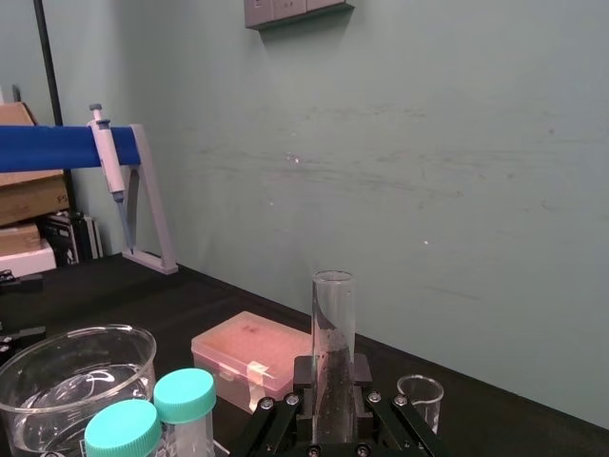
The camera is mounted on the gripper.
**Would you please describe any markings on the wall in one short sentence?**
The wall has faint dark scuff marks and a few small pale specks.

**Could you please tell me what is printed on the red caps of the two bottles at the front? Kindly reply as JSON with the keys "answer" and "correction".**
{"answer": null, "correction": "The caps on the two bottles at the front are turquoise, not red, and no printing is visible on them."}

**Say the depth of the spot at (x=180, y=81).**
42.4 inches

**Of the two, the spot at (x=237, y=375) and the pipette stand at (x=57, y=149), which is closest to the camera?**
The spot at (x=237, y=375)

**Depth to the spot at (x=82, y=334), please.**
11.1 inches

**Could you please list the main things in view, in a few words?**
Glass containers, capped bottles, plastic box, pipette on a rack, cardboard boxes, gripper

